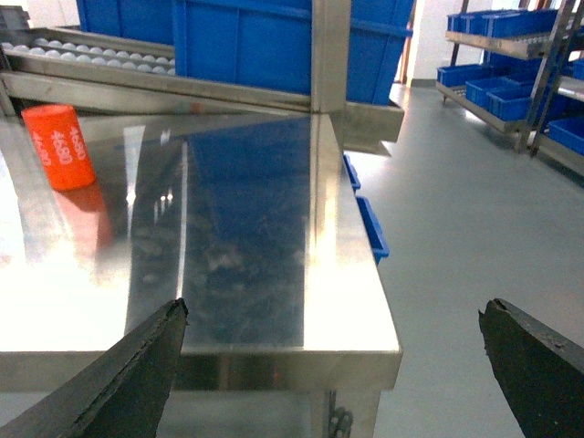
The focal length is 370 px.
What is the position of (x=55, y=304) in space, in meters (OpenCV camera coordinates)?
(-0.168, 0.054, 0.250)

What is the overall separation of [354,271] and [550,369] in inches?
8.06

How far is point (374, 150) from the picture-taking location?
82.4 centimetres

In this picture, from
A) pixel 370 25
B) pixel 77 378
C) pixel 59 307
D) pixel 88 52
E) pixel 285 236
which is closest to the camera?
pixel 77 378

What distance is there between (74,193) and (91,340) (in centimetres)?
23.9

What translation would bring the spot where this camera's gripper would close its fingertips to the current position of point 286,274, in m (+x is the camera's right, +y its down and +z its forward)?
(-0.018, 0.013, 0.177)

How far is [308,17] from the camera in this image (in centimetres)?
68.8

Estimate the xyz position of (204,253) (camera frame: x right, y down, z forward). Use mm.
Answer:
(-78, 22, 303)

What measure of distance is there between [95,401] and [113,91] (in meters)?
0.76

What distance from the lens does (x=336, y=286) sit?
265mm

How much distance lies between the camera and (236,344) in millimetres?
220

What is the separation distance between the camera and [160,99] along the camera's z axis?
2.288 feet

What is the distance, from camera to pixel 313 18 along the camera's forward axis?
623 millimetres

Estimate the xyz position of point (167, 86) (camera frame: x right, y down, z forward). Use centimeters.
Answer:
(-25.9, -27.8, 71.9)

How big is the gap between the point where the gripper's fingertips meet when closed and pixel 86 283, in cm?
23.8

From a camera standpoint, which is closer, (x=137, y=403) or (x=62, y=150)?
(x=137, y=403)

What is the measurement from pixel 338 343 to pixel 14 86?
2.589 ft

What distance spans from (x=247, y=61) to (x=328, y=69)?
0.19 metres

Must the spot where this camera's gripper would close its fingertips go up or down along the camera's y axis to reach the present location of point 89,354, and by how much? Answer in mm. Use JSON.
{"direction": "down", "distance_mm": 54}

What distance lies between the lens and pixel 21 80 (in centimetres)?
67.1

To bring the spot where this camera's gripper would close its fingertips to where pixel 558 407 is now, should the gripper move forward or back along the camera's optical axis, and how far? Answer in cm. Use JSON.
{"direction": "back", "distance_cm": 2.7}

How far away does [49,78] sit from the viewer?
68.5 cm

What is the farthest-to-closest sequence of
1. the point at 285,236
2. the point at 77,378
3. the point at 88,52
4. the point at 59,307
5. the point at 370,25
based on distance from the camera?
the point at 88,52
the point at 370,25
the point at 285,236
the point at 59,307
the point at 77,378

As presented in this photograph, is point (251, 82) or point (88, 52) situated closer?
point (251, 82)

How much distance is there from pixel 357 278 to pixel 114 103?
646mm

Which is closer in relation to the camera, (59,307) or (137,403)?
(137,403)

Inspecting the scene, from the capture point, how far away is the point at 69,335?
0.745 ft
